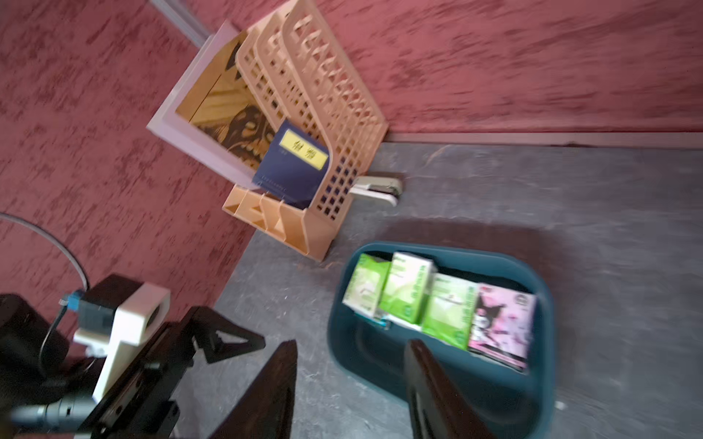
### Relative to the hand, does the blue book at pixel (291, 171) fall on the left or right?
Left

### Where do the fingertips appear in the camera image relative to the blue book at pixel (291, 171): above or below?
Below

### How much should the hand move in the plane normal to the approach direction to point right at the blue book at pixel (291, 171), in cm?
Left: 11.3 centimetres / down: 5.8 centimetres

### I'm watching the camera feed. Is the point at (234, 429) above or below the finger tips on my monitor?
Below

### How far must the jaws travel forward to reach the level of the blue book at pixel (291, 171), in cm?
40.9 centimetres

